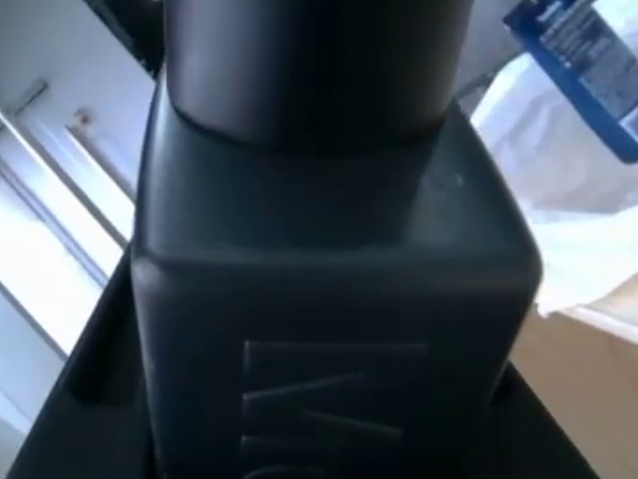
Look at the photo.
i need the depth for point column 520, row 106
In centimetres, please.

Approximately 64.5 centimetres

Let me know the depth of point column 214, row 165. In centimetres, please.

Approximately 6.1 centimetres

Distance of point column 169, row 320 from the lens? In centimetres, please.

Approximately 5.4 centimetres

